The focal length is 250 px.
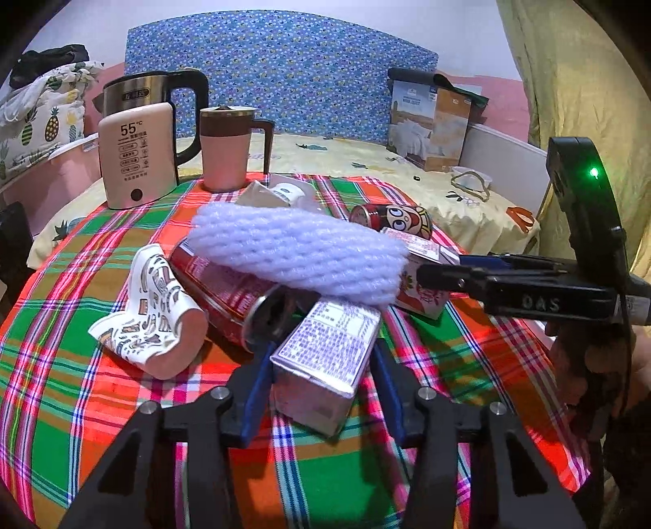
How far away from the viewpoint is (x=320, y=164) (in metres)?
0.878

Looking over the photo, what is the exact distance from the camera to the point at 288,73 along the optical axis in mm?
1032

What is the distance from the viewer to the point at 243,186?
0.382 meters

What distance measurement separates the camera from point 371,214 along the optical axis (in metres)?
0.241

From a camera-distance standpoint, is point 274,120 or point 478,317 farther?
point 274,120

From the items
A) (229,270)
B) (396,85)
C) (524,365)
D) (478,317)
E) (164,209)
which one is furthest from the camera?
(396,85)

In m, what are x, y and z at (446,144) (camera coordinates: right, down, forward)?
(0.695, -0.761, 1.129)

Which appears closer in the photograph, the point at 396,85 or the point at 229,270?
the point at 229,270

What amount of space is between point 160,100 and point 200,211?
34.1 centimetres

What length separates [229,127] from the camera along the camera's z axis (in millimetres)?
298

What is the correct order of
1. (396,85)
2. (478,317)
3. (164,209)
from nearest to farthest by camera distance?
(478,317) → (164,209) → (396,85)

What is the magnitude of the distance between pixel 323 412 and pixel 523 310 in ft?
0.350

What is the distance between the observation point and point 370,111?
129.7 centimetres

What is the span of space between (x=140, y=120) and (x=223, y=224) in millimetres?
314

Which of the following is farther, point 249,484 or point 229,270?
point 229,270

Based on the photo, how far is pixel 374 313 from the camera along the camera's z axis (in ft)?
0.394

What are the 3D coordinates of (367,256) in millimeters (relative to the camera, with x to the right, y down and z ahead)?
(21, -11, 116)

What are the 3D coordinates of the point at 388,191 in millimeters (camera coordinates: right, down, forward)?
(129, -173, 456)

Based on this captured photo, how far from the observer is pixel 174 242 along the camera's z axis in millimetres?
236

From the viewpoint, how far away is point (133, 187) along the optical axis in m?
0.286

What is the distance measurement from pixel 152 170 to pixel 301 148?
95.1 cm

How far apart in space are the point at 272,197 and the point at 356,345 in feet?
0.455

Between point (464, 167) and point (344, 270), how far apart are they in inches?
58.22
